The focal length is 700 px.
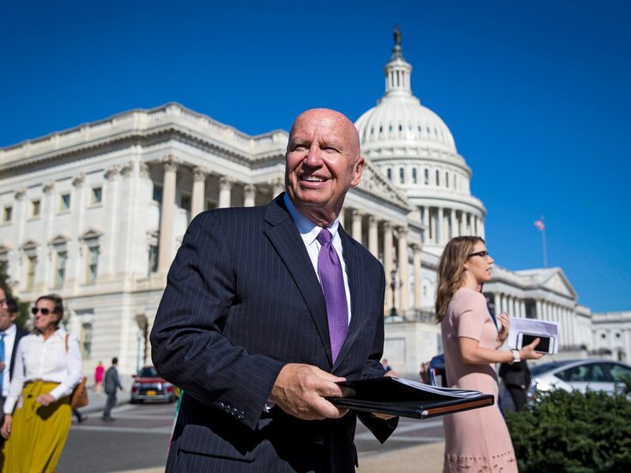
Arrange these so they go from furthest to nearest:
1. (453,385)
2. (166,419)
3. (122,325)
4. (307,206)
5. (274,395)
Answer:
(122,325) → (166,419) → (453,385) → (307,206) → (274,395)

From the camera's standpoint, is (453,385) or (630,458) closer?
(453,385)

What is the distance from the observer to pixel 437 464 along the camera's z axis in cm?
878

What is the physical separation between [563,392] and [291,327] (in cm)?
649

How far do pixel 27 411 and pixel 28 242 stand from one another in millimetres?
44612

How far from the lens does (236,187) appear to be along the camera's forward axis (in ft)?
161

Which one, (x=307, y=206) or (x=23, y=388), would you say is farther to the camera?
(x=23, y=388)

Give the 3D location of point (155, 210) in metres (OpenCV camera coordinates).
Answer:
(-10.41, -1.70, 45.39)

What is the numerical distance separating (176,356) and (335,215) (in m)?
1.00

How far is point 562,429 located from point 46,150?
46112 mm

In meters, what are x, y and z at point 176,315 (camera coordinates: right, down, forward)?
(-0.50, 0.29, 2.52)

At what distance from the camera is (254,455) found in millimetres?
2508

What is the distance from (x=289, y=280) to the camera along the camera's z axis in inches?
107

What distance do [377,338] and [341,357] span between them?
1.64 ft

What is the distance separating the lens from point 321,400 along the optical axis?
7.76ft

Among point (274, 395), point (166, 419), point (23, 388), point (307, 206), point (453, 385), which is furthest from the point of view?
point (166, 419)

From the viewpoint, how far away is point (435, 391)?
251 centimetres

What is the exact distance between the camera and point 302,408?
240cm

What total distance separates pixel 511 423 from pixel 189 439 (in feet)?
19.8

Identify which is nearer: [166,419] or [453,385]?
[453,385]

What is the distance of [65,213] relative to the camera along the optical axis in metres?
46.7

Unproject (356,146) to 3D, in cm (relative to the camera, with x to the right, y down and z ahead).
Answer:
(18, -40, 311)

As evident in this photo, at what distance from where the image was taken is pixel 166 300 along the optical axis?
258 centimetres
